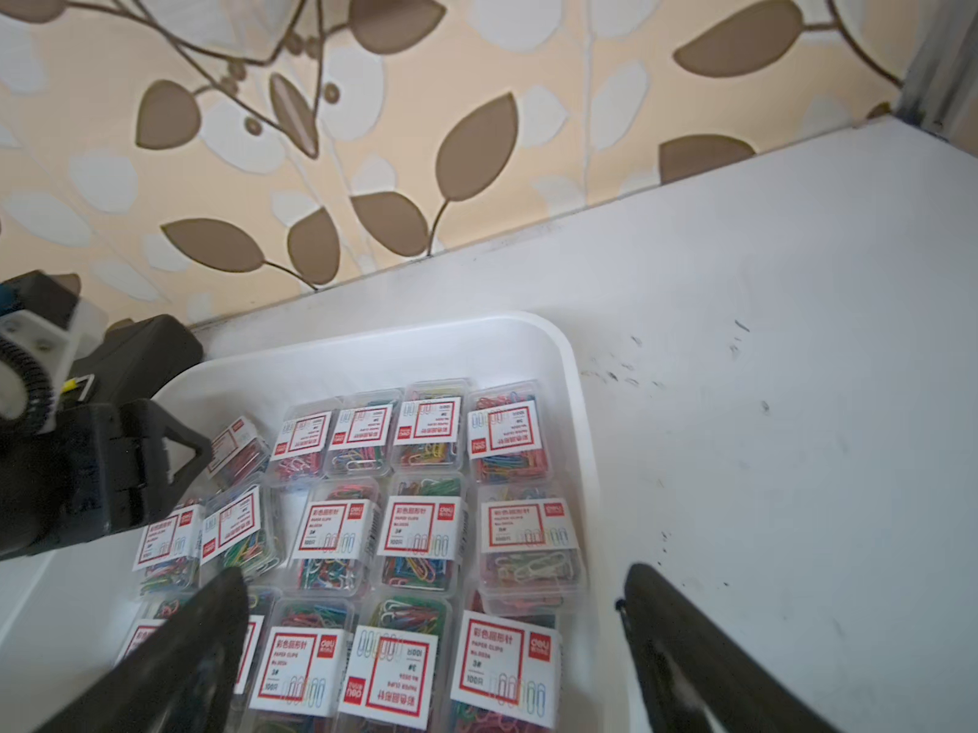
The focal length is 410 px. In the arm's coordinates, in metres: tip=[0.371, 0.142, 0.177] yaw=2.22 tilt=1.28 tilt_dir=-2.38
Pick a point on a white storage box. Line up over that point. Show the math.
White storage box: pixel (57, 650)
Where the gripper would land: (533, 700)
Gap right in the picture ≈ -0.324 m
Gap up in the picture ≈ 0.036 m
Picture right, in the arm's axes = (cos(yaw), sin(yaw)) = (cos(2.22), sin(2.22)) = (-0.605, 0.797)
Picture up, in the arm's axes = (-sin(yaw), cos(yaw)) = (-0.797, -0.605)
Move = gap right × picture right + gap up × picture up = -0.324 × (-0.605, 0.797) + 0.036 × (-0.797, -0.605) = (0.167, -0.280) m
Target = tip + move = (0.371, 0.142) + (0.167, -0.280) = (0.538, -0.138) m
Distance to move = √(0.167² + (-0.280)²) = 0.326 m
Already lined up (within 0.02 m)? 0.326 ≥ 0.02, so no
